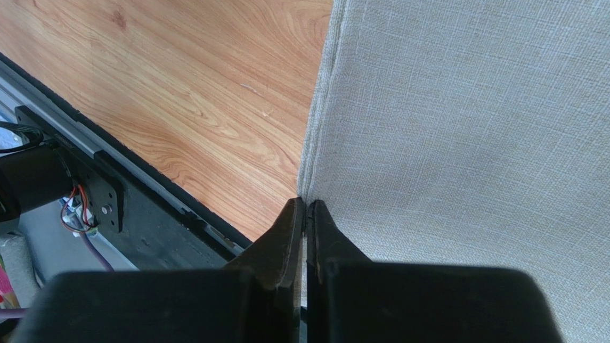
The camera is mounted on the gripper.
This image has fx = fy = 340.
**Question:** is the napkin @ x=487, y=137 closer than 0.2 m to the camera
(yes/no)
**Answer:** Yes.

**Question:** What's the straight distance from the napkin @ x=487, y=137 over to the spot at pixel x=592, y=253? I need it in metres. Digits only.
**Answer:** 0.064

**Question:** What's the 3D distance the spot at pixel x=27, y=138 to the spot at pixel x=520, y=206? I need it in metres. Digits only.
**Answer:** 0.497

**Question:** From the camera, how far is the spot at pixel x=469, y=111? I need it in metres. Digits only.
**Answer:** 0.145

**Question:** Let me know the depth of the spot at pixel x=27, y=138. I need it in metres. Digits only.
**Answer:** 0.403

